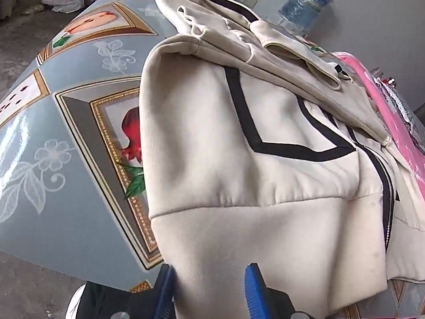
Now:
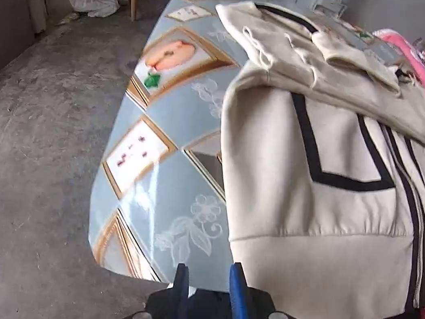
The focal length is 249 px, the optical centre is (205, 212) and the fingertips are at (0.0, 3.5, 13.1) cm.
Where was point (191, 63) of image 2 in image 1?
[105, 26]
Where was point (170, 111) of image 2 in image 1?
[61, 64]
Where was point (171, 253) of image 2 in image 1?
out of view
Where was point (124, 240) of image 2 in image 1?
out of view
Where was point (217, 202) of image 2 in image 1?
[69, 148]
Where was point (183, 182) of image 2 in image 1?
[41, 126]
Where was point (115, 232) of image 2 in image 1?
out of view
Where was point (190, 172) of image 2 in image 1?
[52, 116]
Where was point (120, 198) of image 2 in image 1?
out of view
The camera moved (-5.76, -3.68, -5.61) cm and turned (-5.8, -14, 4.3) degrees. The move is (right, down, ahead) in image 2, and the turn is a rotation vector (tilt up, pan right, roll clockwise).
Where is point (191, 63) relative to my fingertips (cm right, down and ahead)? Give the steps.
Match in image 1: (105, 26)
Lens distortion: too large to triangulate
Depth by eye ≈ 25.4 cm
Right of the camera ≈ -1.7 cm
Down from the camera ≈ -17.4 cm
Offset = (right, down, depth) - fingertips = (-1.7, -17.4, 25.4) - (0.0, 3.5, 13.1) = (-1.7, -20.9, 12.3) cm
Between the fingers? no
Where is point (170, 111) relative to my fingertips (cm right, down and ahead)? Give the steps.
Match in image 1: (61, 64)
Lens distortion: too large to triangulate
Depth by eye ≈ 22.5 cm
Right of the camera ≈ -3.4 cm
Down from the camera ≈ -9.7 cm
Offset = (right, down, depth) - fingertips = (-3.4, -9.7, 22.5) - (0.0, 3.5, 13.1) = (-3.4, -13.2, 9.4) cm
Between the fingers? no
